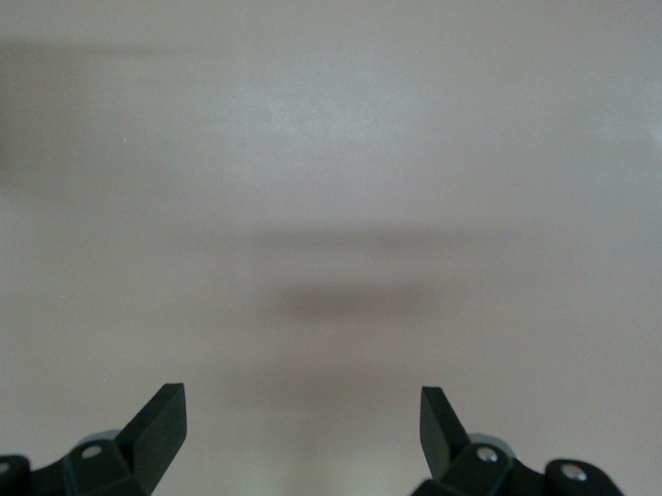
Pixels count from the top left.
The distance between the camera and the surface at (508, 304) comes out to 57 cm.
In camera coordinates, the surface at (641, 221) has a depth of 55 cm.
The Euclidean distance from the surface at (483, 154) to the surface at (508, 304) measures 22 cm.
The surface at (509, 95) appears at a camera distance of 52 cm.
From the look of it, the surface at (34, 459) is 62 cm from the camera.
